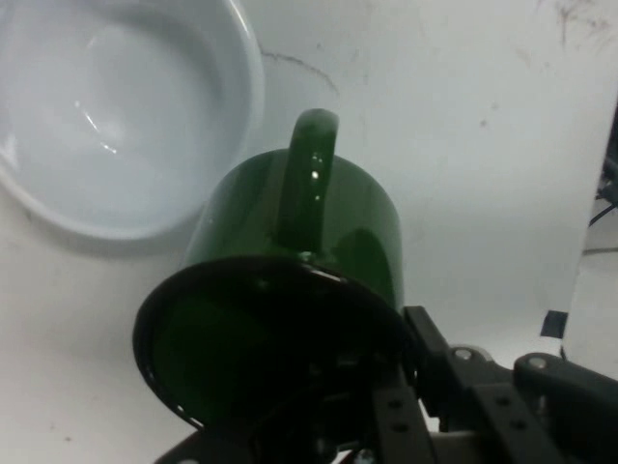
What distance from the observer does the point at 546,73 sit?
0.338 meters

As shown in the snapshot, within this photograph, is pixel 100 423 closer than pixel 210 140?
No

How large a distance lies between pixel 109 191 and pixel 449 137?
0.202m

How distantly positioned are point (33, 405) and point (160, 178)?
185mm

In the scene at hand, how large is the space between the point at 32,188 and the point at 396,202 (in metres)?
0.209

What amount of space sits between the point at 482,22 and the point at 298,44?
0.104 m

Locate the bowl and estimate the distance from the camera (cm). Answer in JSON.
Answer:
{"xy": [117, 116], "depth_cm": 34.8}

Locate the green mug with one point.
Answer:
(291, 280)

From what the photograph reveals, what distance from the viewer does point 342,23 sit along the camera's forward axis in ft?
1.094

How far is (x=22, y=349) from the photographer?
390mm

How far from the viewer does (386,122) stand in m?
0.346

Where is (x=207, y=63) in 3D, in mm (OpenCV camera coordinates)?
(-59, -98, 340)

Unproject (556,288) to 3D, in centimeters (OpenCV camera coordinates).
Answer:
(15.5, 3.6, 36.9)

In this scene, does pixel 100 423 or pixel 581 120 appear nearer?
pixel 581 120

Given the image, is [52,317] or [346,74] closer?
[346,74]

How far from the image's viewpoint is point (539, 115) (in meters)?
0.343

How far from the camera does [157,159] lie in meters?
0.354

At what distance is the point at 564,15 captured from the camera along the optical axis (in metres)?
0.330

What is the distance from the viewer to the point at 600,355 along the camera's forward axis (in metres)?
1.011
